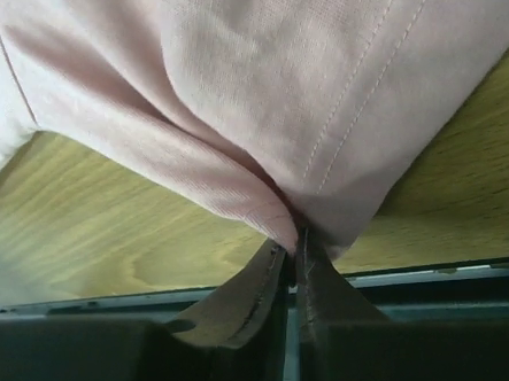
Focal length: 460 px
The approach depth from the fingertips to the pink t-shirt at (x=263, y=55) is about 0.8 in.
I need to move sideways to line up with the pink t-shirt, and the move is 0.3 in to the left.
